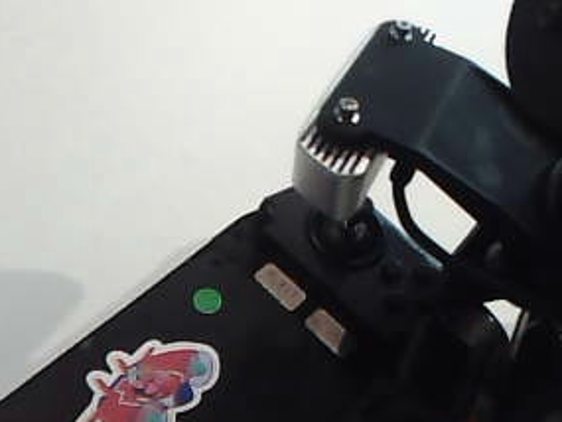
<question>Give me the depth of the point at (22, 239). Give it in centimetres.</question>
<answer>33.8 cm</answer>
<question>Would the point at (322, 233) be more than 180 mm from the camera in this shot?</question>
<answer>yes</answer>
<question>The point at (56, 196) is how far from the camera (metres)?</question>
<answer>0.349 m</answer>
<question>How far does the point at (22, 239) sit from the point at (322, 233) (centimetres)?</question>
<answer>11.0 cm</answer>
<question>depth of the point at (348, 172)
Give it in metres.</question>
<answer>0.242 m</answer>
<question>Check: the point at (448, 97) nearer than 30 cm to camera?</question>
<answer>yes</answer>
